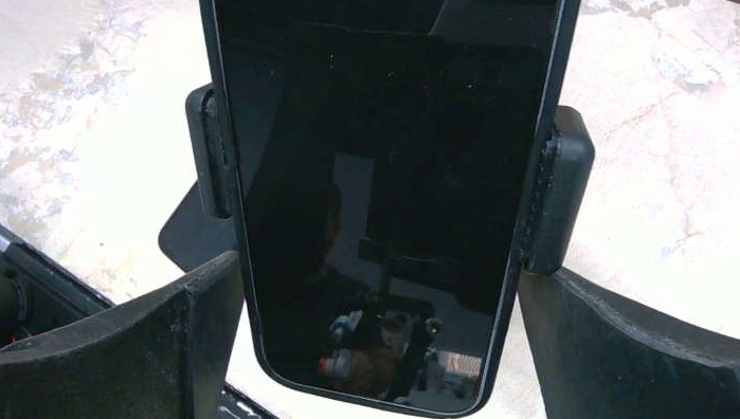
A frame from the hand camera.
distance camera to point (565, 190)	9.7 centimetres.
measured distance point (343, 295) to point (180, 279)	4.2 centimetres.
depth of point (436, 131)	9.9 centimetres.
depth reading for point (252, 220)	12.1 centimetres.
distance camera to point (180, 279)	11.7 centimetres.
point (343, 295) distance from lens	12.6 centimetres.
